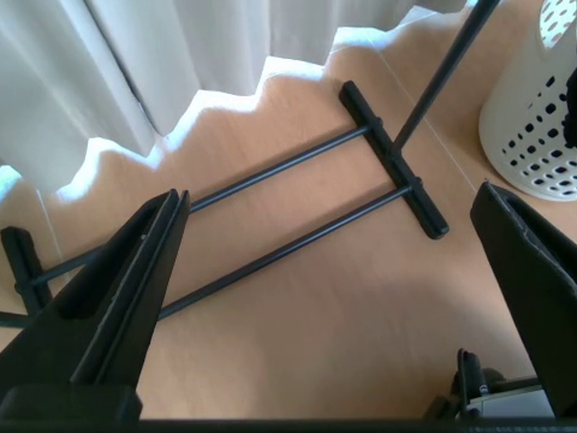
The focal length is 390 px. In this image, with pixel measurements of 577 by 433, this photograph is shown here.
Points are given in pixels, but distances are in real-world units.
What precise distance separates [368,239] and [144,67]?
52.4 cm

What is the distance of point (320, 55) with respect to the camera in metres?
0.875

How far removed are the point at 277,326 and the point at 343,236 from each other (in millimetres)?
225

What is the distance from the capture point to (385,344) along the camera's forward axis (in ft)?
2.440

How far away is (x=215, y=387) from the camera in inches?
27.98

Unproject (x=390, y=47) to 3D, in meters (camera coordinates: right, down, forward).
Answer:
(0.256, -0.428, 0.985)

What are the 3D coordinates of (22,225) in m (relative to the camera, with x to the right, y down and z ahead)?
(-0.536, 0.018, 0.803)

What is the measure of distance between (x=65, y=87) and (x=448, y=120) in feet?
2.596

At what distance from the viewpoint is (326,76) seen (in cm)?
94.7

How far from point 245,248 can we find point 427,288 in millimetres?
374

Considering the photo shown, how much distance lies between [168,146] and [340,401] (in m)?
0.625

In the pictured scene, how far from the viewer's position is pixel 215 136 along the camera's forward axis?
88.6 centimetres

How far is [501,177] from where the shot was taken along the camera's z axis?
0.866 m

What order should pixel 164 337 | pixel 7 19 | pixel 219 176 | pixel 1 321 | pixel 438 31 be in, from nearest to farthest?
pixel 7 19 < pixel 1 321 < pixel 164 337 < pixel 219 176 < pixel 438 31

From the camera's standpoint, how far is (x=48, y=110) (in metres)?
0.681

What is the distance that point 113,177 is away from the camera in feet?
2.775

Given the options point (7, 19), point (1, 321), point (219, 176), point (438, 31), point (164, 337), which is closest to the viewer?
point (7, 19)

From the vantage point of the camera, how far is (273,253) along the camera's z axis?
783 mm

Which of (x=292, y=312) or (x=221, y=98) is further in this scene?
(x=221, y=98)

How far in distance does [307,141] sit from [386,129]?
0.187 m

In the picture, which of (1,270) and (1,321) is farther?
(1,270)

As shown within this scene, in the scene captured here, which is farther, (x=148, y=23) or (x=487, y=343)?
(x=487, y=343)

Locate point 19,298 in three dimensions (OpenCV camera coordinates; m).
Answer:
(-0.507, 0.155, 0.753)
